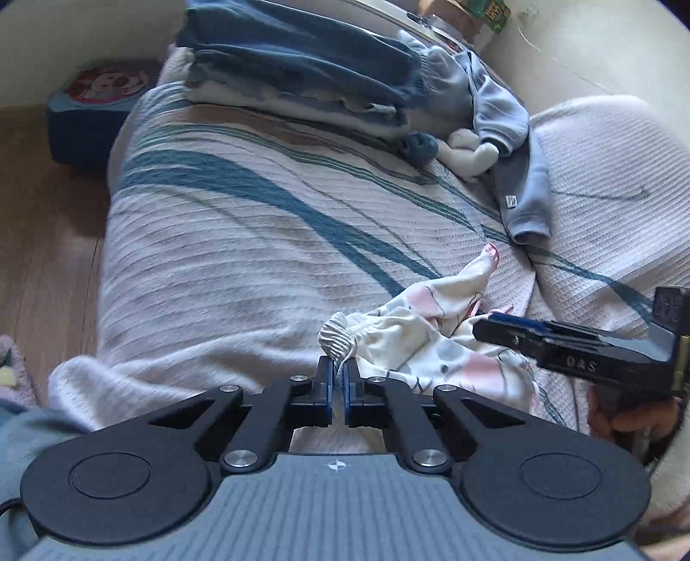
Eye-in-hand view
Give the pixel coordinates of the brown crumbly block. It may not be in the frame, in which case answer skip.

skip

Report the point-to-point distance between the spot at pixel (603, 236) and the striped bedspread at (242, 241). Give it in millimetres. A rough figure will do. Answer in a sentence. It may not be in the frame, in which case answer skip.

The real-world distance between the spot at pixel (603, 236) and the striped bedspread at (242, 241) is approximately 519 mm.

